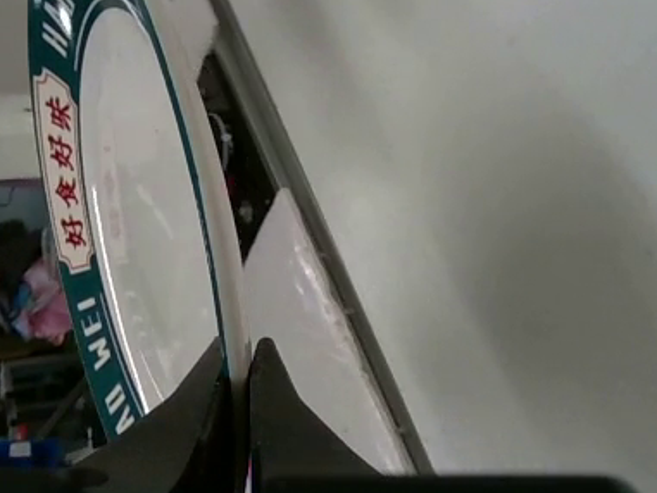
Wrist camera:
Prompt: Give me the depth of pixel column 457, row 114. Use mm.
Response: Pixel column 457, row 114 sits about 381 mm away.

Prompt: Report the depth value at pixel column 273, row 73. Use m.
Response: Roughly 0.569 m.

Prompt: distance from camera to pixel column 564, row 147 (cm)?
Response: Roughly 32.2 cm from the viewpoint.

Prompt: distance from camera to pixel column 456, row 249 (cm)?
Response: I'd estimate 38.8 cm.

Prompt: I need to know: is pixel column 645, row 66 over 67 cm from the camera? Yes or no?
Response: No.

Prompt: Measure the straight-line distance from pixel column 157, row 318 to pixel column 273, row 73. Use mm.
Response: Best guess: 389 mm.

